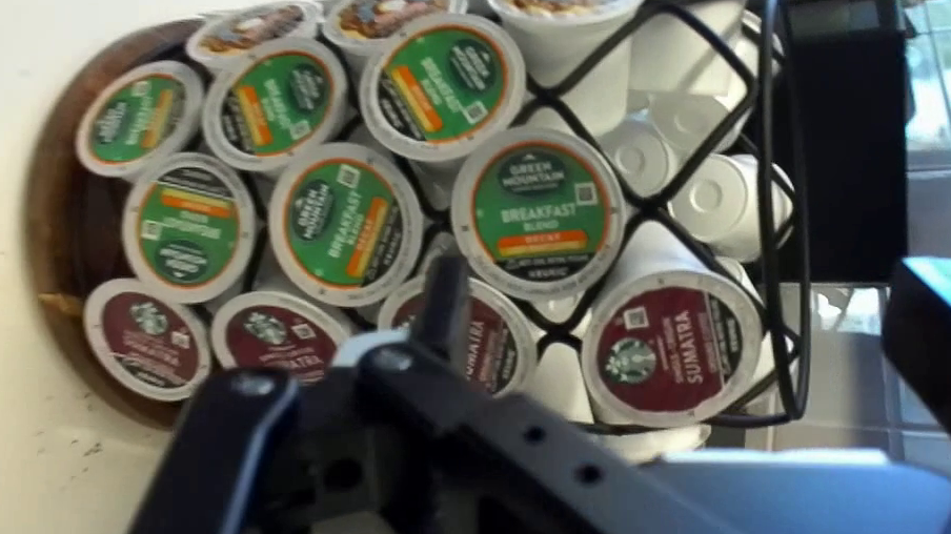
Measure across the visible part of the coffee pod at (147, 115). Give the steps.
True size ≈ 5.0 cm
Opposite edges: (79, 159), (199, 82)
Apparent size = sqrt((199 - 79)^2 + (159 - 82)^2) = 143 px
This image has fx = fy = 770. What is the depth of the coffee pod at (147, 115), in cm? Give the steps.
Distance from the camera = focal length * true size / apparent size = 770 * 5.0 / 143 = 26.9 cm
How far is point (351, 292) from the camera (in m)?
0.239
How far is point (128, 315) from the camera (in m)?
0.275
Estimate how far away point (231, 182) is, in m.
0.252
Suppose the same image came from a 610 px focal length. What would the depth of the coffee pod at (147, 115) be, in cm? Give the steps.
Distance from the camera = focal length * true size / apparent size = 610 * 5.0 / 143 = 21.3 cm
